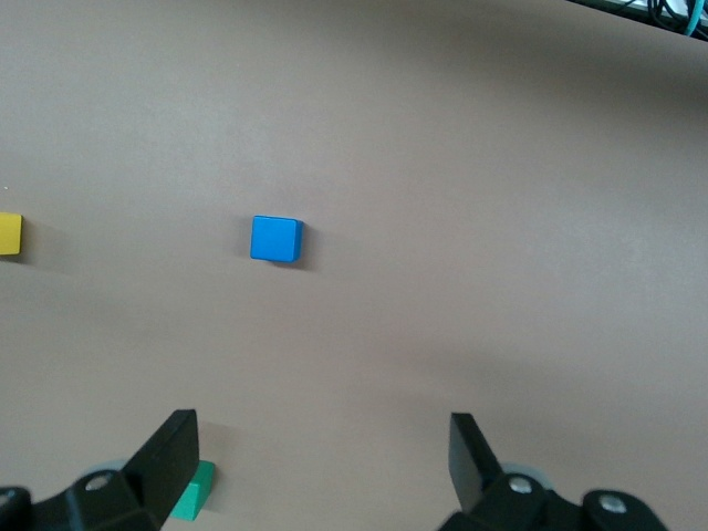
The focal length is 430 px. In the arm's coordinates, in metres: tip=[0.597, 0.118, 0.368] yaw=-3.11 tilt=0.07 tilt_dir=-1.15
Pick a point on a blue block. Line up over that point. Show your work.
Blue block: at (277, 237)
Going straight down, the gripper lands at: (353, 301)
Offset right in the picture ≈ -0.084 m
Offset up in the picture ≈ 0.080 m
Picture right, in the arm's axes = (cos(yaw), sin(yaw)) = (cos(-3.11), sin(-3.11)) = (-1.000, -0.032)
Picture up, in the arm's axes = (-sin(yaw), cos(yaw)) = (0.032, -1.000)
Move = offset right × picture right + offset up × picture up = -0.084 × (-1.000, -0.032) + 0.080 × (0.032, -1.000) = (0.087, -0.077) m
Target = tip + move = (0.597, 0.118) + (0.087, -0.077) = (0.684, 0.041) m
Distance to move = √(0.087² + (-0.077)²) = 0.116 m
Lined up before the move (within 0.02 m)? 0.116 ≥ 0.02, so no
